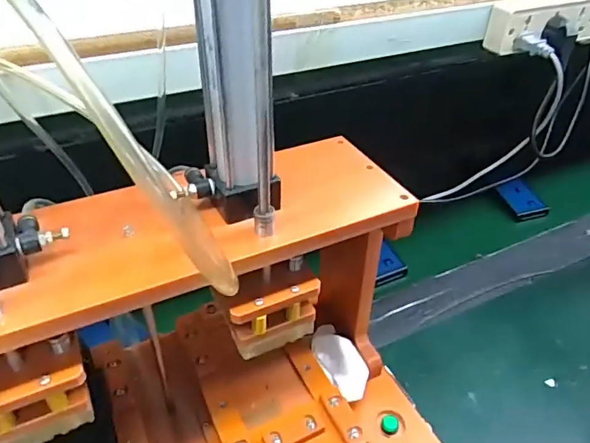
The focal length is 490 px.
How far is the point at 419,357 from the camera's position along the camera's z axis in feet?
2.29

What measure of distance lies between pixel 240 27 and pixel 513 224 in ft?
2.75

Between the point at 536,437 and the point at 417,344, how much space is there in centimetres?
18.4

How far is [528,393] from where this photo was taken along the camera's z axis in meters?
0.67

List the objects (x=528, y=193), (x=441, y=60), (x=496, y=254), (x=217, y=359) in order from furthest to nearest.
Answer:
1. (x=441, y=60)
2. (x=528, y=193)
3. (x=496, y=254)
4. (x=217, y=359)

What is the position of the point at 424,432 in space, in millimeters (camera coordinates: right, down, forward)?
(129, 210, 485)

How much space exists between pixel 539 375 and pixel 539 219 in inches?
15.10

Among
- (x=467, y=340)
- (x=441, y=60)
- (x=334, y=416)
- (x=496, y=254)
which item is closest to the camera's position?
(x=334, y=416)

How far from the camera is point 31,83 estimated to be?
0.38 meters

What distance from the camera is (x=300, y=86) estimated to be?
1503 millimetres

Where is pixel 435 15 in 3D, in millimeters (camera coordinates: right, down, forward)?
(155, -226, 536)

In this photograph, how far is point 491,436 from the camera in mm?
617

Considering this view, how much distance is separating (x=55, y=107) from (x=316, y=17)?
24.8 cm

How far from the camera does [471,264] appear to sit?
0.87 meters

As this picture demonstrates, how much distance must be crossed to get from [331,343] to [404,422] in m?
0.11

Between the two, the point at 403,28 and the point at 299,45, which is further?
the point at 403,28

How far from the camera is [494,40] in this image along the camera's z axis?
0.56 m

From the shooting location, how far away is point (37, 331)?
0.966ft

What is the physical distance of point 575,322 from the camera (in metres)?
0.76

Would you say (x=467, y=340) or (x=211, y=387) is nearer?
(x=211, y=387)

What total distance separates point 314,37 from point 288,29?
3.0 cm

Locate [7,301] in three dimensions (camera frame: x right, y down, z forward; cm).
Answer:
(-17.7, 4.9, 29.9)
